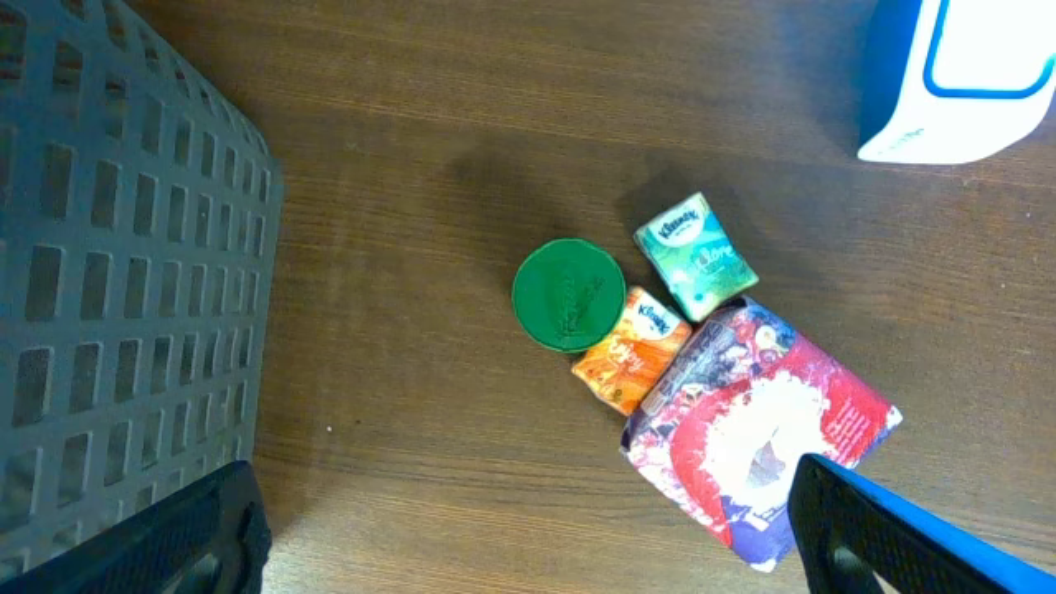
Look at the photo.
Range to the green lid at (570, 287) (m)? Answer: 0.310m.
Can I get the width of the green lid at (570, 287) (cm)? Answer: 6.4cm.
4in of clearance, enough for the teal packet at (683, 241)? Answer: Yes.
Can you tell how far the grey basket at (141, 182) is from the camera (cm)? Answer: 24.0cm.
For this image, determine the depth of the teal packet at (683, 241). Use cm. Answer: 36.1cm.
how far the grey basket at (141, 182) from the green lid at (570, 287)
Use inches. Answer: 8.5in.
